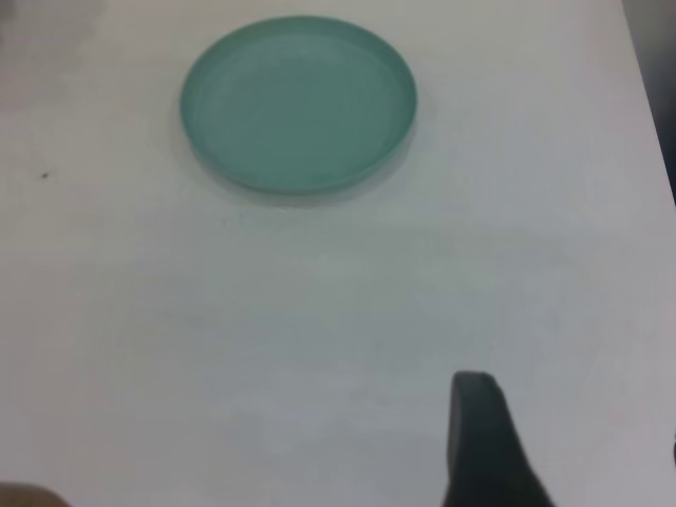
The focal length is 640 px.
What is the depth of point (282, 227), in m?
0.513
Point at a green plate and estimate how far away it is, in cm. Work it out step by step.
Position in the image: (298, 104)
Endpoints: (180, 106), (416, 106)
Apparent size = 416 - 180 = 236 px
Actual size: about 20.6 cm
Depth = focal length * actual size / apparent size = 640 * 20.6 / 236 = 55.9 cm
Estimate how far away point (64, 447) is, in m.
0.427
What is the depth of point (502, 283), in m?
0.487
